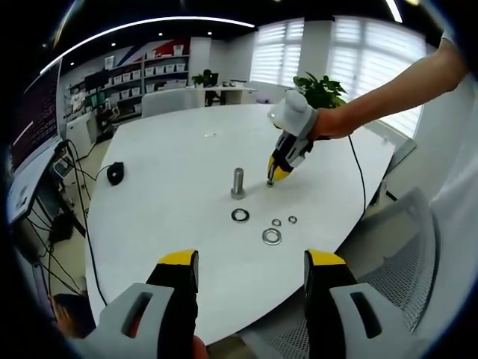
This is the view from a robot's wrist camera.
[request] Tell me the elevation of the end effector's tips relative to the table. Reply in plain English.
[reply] I'd estimate 5.0 inches.
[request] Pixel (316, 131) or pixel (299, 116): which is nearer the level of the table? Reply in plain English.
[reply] Pixel (316, 131) is lower.
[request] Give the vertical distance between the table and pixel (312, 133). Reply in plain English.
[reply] It's 6.3 inches up.
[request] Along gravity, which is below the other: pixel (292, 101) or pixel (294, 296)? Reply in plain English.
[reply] Pixel (294, 296) is lower.
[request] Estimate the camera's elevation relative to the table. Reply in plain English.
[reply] The camera is at 9.6 inches.
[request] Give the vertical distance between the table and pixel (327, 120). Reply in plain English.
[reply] Its height is 7.7 inches.
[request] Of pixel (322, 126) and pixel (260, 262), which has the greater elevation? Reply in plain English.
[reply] Pixel (322, 126) is higher.
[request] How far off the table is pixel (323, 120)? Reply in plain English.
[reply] Its height is 7.6 inches.
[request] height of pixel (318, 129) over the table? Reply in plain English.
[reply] Its height is 6.7 inches.
